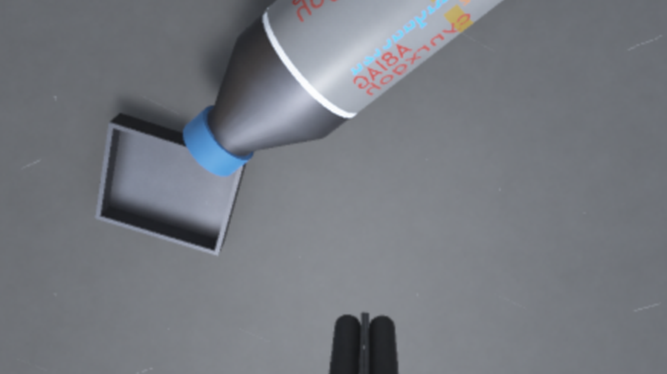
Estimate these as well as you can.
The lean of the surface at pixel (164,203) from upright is 90 deg.
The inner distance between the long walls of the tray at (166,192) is 5 centimetres.
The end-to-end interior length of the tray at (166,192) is 6 centimetres.
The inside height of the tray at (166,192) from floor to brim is 1 centimetre.
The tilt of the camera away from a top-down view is 30 deg.
